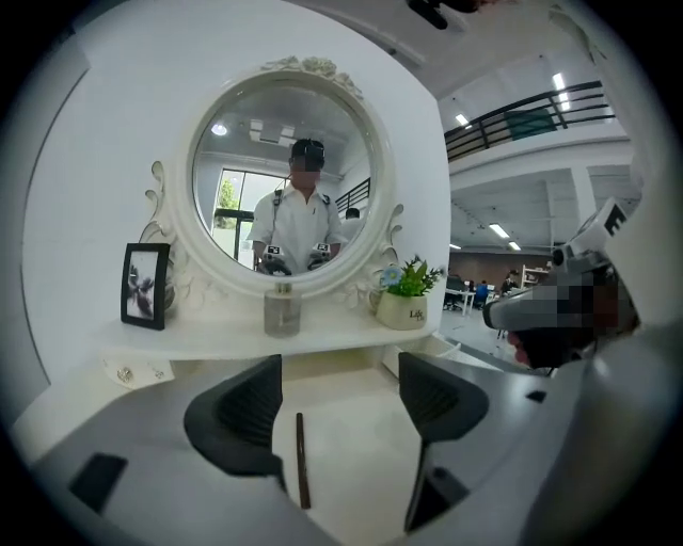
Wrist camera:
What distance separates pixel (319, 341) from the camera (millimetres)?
approx. 272 millimetres
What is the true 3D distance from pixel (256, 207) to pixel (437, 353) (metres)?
approx. 0.545 metres
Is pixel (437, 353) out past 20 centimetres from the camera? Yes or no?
yes
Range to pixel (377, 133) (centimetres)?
approx. 36.8 centimetres
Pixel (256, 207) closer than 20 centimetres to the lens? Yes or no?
no
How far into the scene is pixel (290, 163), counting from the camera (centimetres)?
approx. 34.3 centimetres
